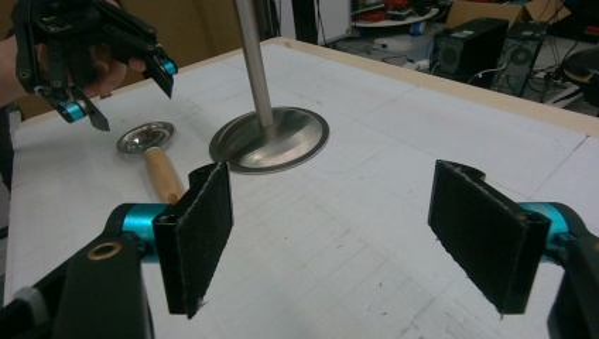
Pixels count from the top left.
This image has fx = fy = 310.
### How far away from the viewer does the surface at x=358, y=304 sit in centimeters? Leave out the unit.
20.1

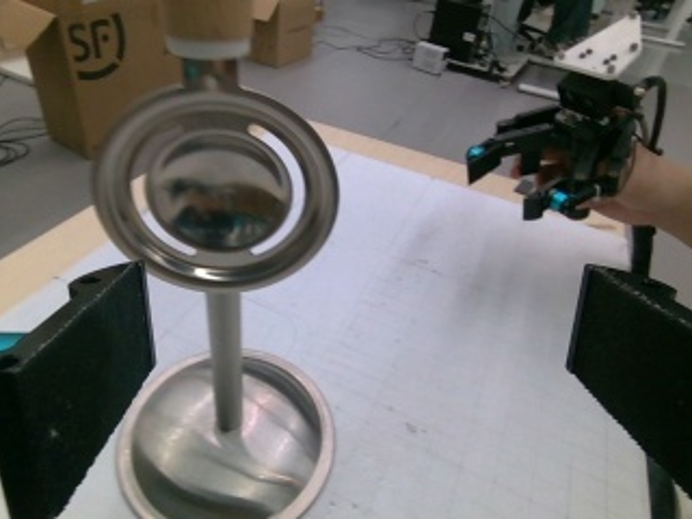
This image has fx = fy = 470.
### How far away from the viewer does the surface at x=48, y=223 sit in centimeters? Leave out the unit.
141.1

